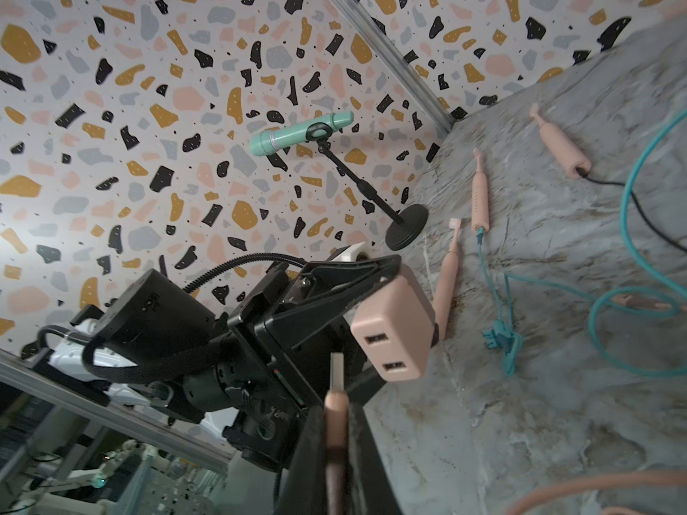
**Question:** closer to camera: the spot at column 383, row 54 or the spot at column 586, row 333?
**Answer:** The spot at column 586, row 333

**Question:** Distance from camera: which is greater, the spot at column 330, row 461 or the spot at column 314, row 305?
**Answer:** The spot at column 314, row 305

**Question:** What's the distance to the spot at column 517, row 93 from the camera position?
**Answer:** 62.3cm

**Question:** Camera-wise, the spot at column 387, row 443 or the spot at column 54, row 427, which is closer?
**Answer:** The spot at column 387, row 443

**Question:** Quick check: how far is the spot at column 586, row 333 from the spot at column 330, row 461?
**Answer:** 29.7cm

